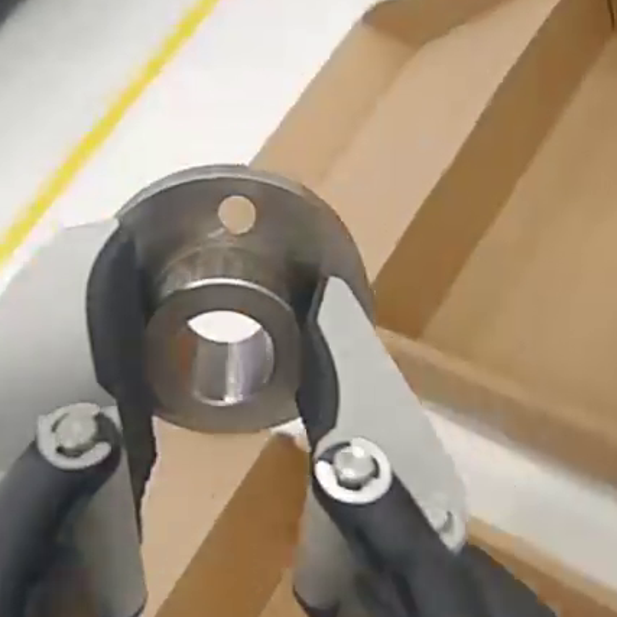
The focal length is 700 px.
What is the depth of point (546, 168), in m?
0.459
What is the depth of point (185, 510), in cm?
39.9
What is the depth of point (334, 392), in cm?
10.3
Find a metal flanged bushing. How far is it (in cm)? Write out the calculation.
Location: (233, 250)
Edges: (229, 166), (273, 425)
Apparent size = sqrt((273 - 229)**2 + (425 - 166)**2) = 263 px
Actual size ~ 5.1 cm
Depth = focal length * actual size / apparent size = 700 * 5.1 / 263 = 13.6 cm
